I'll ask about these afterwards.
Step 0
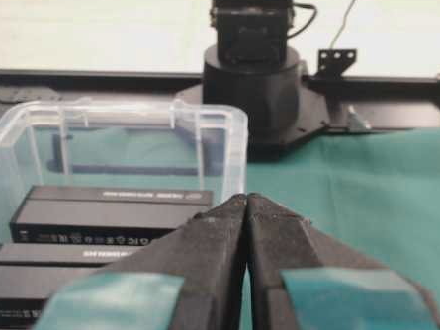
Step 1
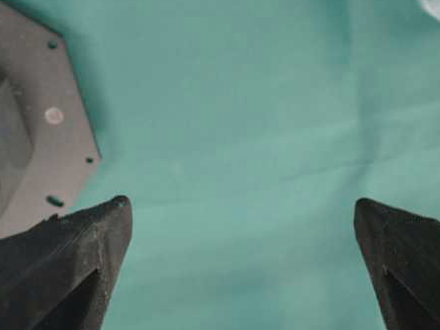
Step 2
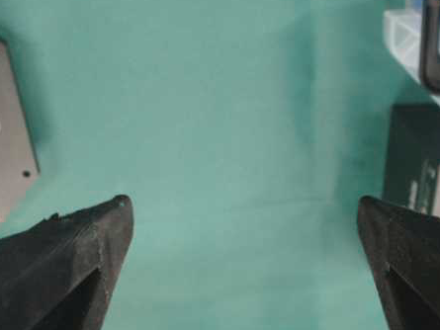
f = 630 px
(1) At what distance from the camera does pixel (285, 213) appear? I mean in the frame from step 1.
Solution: 47.5 centimeters
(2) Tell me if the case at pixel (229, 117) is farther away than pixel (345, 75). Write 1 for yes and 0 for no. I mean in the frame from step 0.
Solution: 0
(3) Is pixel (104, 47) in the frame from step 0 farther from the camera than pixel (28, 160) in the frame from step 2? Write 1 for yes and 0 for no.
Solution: 1
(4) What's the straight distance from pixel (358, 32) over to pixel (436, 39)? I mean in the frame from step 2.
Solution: 10.0 centimeters
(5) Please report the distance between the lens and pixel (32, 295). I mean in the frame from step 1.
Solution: 10.8 centimeters
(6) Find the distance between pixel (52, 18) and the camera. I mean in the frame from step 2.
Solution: 37.6 centimeters
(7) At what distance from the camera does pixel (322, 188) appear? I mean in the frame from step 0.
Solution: 66.1 centimeters
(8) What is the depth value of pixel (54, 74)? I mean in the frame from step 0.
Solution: 87.9 centimeters
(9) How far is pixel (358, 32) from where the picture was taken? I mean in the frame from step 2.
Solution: 39.5 centimeters
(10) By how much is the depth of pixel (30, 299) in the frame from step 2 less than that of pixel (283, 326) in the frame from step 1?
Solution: 41.6 centimeters
